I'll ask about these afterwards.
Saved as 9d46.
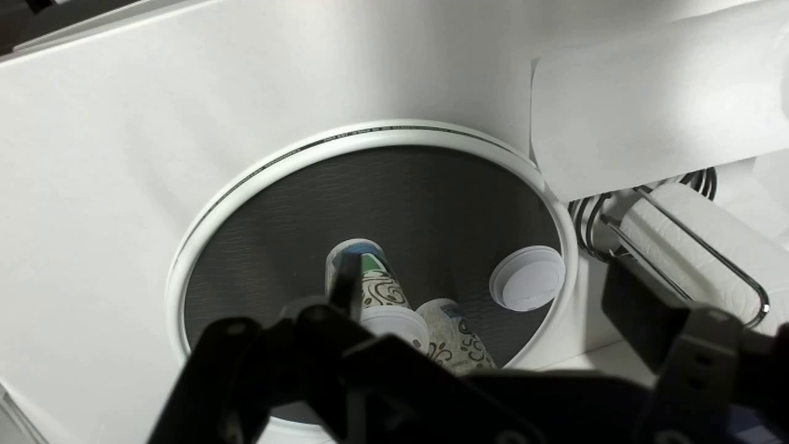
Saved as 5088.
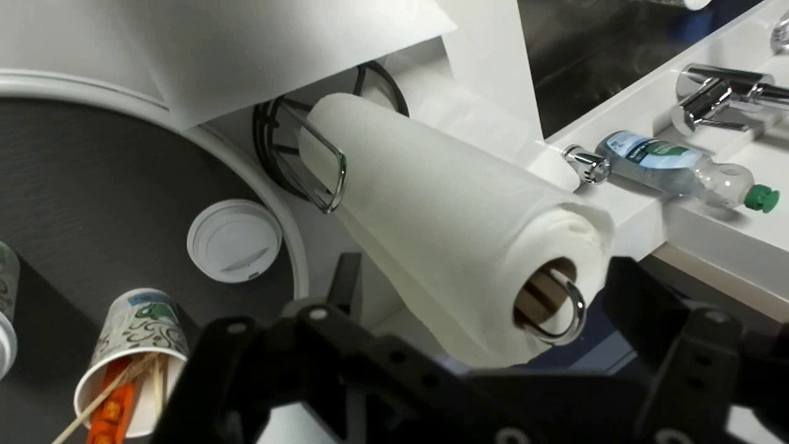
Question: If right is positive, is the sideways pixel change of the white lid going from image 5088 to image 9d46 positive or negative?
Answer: positive

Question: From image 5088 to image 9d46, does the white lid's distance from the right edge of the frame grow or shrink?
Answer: shrink

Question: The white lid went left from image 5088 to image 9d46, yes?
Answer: no

